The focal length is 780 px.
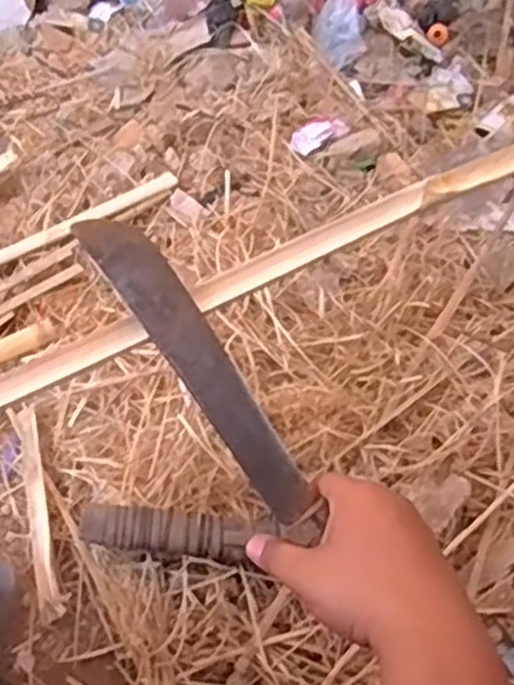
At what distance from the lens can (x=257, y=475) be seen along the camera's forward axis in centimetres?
45.4

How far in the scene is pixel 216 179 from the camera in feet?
3.681

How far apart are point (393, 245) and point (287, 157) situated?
219mm

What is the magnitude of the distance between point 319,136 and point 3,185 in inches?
18.43

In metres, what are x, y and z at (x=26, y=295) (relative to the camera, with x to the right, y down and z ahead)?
(-0.290, -0.059, 0.968)

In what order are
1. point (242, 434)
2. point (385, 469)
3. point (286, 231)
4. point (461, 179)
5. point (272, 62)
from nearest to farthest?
point (242, 434)
point (461, 179)
point (385, 469)
point (286, 231)
point (272, 62)

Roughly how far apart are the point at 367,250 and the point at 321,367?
8.67 inches

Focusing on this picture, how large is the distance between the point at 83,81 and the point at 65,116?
0.090 m

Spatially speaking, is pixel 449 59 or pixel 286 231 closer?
pixel 286 231

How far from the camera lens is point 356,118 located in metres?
1.233

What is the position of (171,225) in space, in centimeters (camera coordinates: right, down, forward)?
(-11.7, -15.9, 106.5)

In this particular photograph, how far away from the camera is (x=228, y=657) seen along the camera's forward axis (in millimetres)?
788

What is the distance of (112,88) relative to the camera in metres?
1.217

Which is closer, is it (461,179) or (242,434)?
(242,434)

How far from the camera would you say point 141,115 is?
118.6 cm

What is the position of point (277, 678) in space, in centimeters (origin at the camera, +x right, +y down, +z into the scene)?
(2.0, 34.7, 79.3)

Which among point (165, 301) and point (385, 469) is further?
point (385, 469)

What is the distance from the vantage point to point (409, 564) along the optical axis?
0.403 metres

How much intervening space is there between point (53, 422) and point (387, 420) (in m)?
0.385

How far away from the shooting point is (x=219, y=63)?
4.182 ft

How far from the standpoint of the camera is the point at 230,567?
2.666 ft

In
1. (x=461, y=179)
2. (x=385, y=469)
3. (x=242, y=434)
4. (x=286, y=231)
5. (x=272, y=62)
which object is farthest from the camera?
(x=272, y=62)

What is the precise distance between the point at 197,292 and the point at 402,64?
971mm
